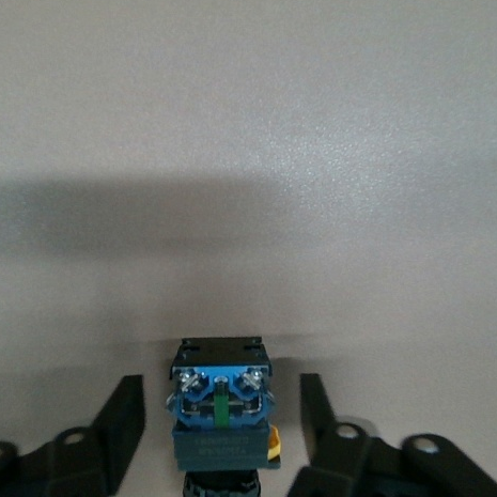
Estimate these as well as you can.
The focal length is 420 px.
Input: Could you estimate how far the button at column 221, row 413 is from the camera (meters)?
Output: 0.137 metres
